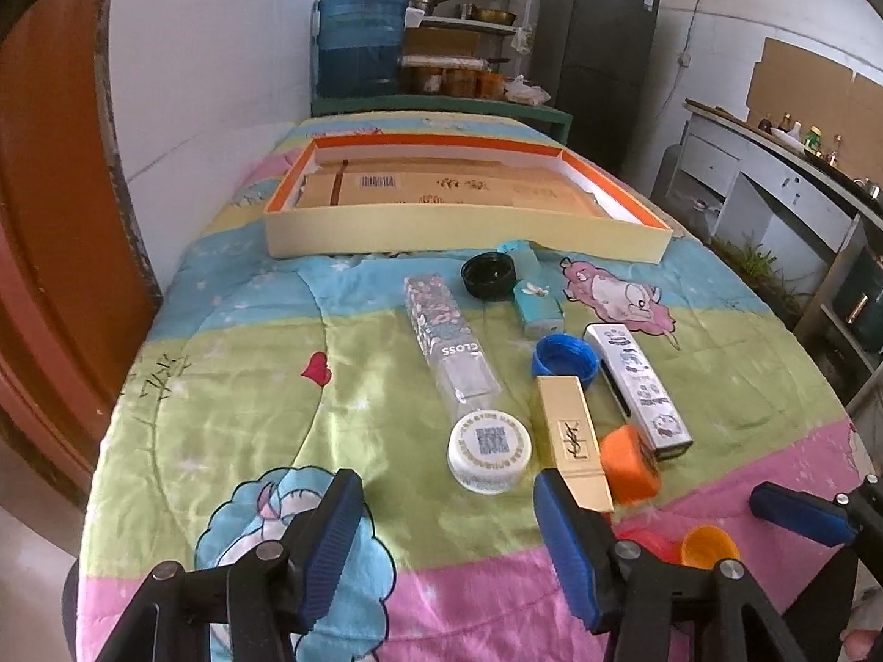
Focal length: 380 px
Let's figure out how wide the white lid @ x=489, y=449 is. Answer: 2.8 centimetres
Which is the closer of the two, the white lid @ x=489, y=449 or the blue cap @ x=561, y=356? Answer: The white lid
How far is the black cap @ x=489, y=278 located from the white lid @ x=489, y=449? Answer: 10.9 centimetres
